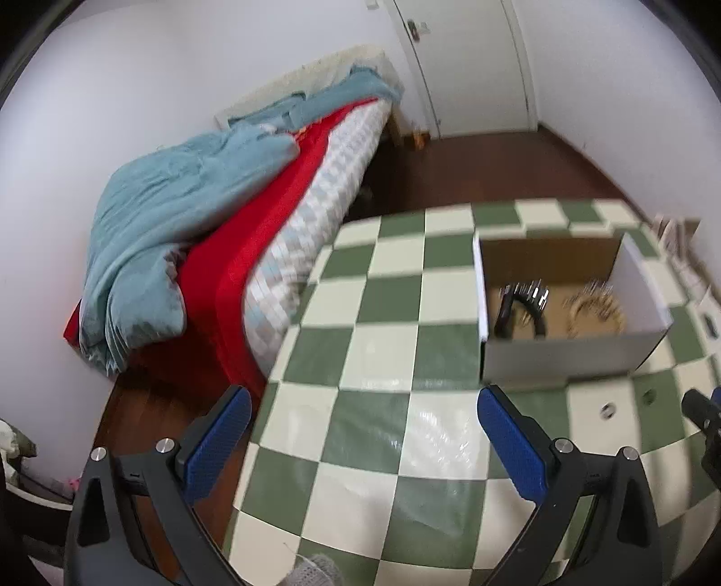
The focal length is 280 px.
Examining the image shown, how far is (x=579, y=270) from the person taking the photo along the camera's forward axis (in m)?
0.23

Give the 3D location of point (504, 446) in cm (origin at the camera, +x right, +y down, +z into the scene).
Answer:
(5.0, 4.9, 7.9)

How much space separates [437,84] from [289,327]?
7.000 ft

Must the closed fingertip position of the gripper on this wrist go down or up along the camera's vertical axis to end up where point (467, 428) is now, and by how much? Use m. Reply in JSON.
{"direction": "down", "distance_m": 0.068}

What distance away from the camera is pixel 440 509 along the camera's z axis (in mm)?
167

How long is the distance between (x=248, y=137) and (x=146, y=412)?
128.4cm

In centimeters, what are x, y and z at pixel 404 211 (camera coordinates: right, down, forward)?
(19.9, -45.2, 126.4)

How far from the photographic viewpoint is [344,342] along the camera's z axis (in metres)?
0.31

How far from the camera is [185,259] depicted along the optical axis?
1.672ft

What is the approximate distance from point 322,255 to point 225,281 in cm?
16.3

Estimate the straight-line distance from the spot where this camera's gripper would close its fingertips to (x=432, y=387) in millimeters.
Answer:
134

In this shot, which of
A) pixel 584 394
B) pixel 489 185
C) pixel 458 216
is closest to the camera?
pixel 584 394

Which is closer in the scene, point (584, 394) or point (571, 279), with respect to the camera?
point (584, 394)

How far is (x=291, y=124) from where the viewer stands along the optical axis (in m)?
1.54

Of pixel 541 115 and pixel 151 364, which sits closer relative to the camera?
pixel 151 364

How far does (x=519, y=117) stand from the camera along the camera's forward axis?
5.046 ft

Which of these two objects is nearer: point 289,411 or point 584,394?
point 584,394

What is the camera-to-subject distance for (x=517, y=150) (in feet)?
4.60

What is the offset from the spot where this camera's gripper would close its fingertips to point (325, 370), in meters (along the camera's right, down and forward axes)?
(-0.041, 0.035, 0.162)

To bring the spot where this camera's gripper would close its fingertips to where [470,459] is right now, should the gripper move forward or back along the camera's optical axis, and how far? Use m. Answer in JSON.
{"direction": "forward", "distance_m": 0.056}

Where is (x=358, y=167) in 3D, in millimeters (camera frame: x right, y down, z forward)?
(-15, -408, 748)

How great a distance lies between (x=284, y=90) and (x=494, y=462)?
7.992ft

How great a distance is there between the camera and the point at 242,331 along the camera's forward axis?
1.285 feet

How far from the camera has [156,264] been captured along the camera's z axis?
0.40m

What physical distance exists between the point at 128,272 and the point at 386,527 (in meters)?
0.57

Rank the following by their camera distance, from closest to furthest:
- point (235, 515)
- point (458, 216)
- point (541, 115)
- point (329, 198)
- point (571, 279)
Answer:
point (235, 515)
point (571, 279)
point (458, 216)
point (329, 198)
point (541, 115)

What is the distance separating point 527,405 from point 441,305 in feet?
0.47
